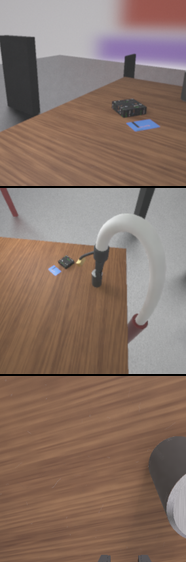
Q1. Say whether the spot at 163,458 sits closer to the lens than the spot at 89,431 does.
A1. yep

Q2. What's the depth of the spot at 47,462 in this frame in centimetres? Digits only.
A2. 26.4

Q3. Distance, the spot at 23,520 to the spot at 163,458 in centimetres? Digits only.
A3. 23.0

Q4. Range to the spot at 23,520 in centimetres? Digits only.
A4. 29.9

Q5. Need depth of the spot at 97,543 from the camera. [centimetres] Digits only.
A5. 29.2

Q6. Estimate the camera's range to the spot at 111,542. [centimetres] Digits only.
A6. 28.8

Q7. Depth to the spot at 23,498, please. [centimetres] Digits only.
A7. 28.7

